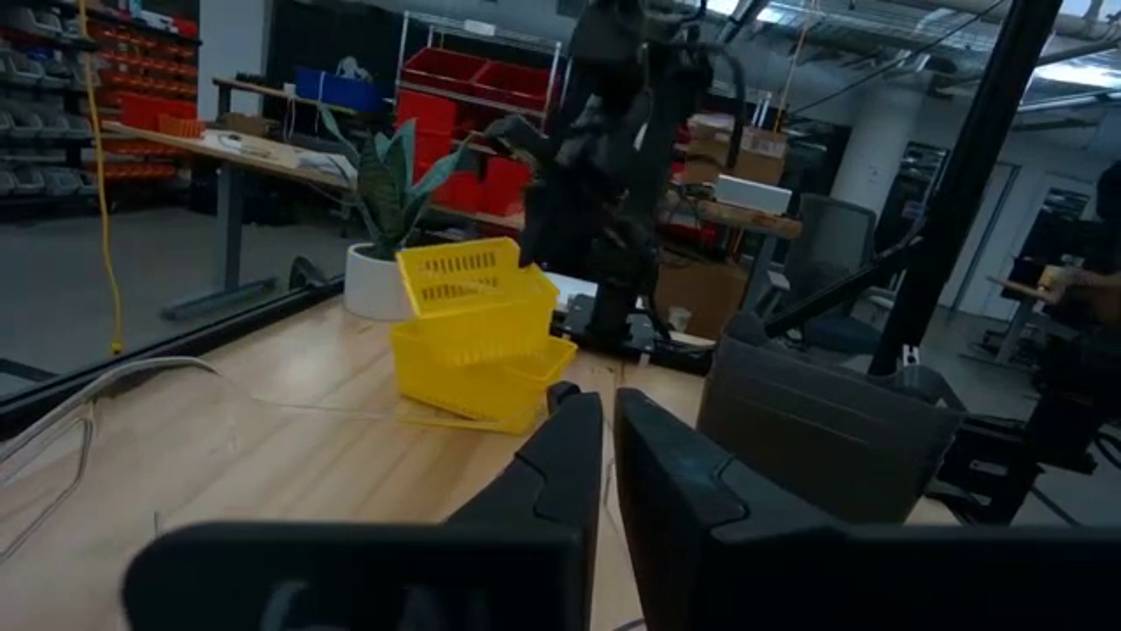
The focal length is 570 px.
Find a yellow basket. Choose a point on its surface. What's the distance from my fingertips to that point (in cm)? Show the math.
Where the fingertips would meet: pixel (617, 419), depth ≈ 11.0 cm
Yellow basket: pixel (493, 393), depth ≈ 49.3 cm
Forward = object depth - fingertip depth = 49.3 - 11.0 = 38.3 cm
Right of the fingertips ≈ -7.3 cm
Down from the fingertips ≈ 4.4 cm
Distance = √(forward² + right² + down²) = √(38.3² + (-7.3)² + 4.4²) = 39.2 cm
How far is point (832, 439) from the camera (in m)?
0.45
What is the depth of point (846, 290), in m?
0.66
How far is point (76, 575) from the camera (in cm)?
26.4
